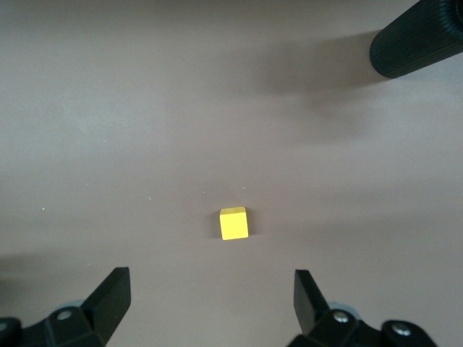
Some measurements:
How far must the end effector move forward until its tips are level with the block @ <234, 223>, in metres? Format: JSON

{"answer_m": 0.351}

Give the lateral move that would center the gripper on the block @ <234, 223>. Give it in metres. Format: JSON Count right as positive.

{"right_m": 0.015}

